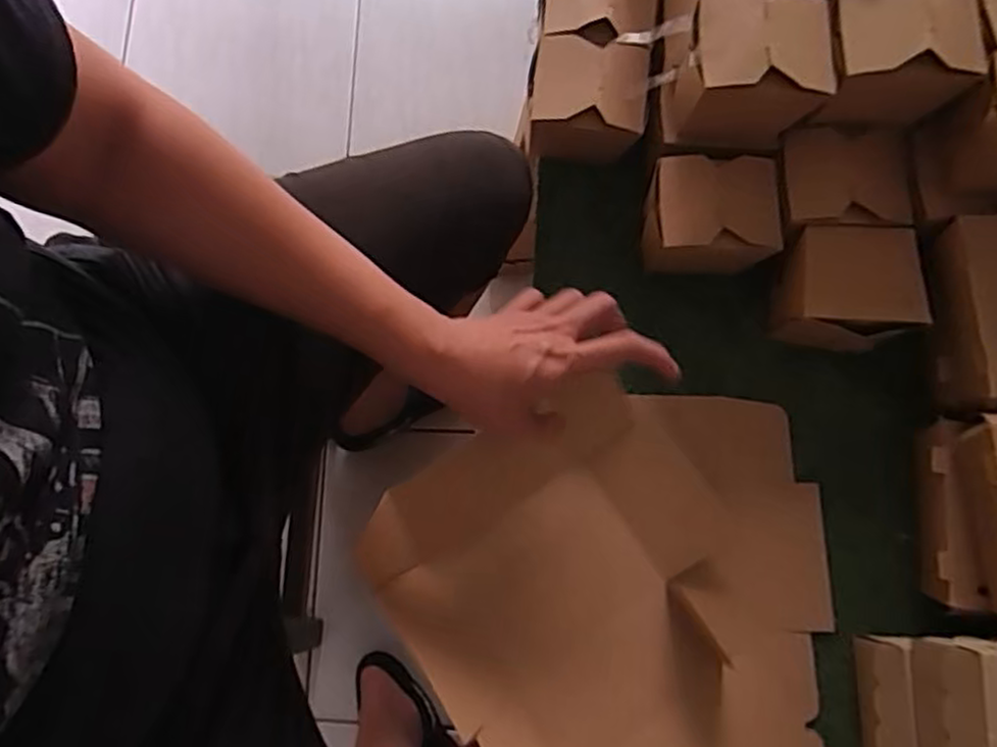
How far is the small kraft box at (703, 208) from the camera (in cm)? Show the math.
Endpoints: (644, 215), (781, 215)
True span ~ 11.9 cm
Span in the image = 781 - 644 = 137 px
Focal length ~ 720 px
Depth = focal length * true span / span in the image = 720 * 11.9 / 137 = 62.5 cm
